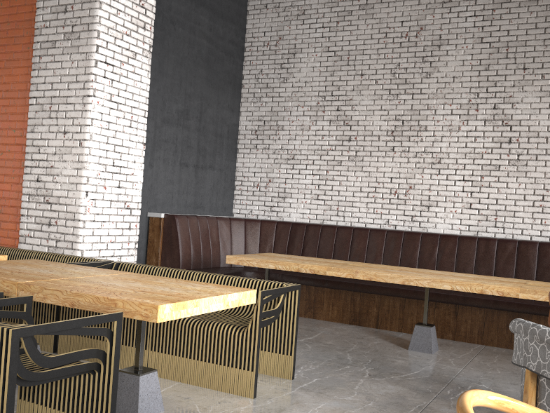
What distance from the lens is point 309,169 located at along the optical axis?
342 inches

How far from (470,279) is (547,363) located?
3.63m

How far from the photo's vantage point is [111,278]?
4.06 meters

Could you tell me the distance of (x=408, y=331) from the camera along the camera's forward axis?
22.9 feet

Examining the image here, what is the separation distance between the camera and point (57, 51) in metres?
6.06

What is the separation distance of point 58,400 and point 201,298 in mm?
881

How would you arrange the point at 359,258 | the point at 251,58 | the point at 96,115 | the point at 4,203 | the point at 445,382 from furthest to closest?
the point at 251,58 → the point at 359,258 → the point at 4,203 → the point at 96,115 → the point at 445,382

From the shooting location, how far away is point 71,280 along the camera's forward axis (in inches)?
149

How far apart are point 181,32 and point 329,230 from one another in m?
3.14

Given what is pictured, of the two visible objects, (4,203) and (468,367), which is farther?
(4,203)

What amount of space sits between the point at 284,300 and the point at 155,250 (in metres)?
3.08

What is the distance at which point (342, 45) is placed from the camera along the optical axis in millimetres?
8545

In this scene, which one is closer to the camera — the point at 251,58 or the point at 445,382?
the point at 445,382

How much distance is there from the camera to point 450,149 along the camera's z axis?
7.79 m

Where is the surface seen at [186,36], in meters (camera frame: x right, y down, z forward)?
(-1.14, -2.17, 7.97)

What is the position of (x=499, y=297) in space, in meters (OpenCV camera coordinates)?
(2.44, 0.99, 6.70)

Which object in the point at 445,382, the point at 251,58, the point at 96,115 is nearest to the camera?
the point at 445,382

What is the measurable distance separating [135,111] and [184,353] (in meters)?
2.91

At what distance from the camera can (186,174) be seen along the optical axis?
8.14 meters

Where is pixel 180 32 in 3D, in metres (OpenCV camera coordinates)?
(-1.19, -2.19, 7.86)

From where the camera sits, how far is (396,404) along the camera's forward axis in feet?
13.9

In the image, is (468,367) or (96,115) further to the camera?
(96,115)

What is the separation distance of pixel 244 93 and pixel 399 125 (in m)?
2.43
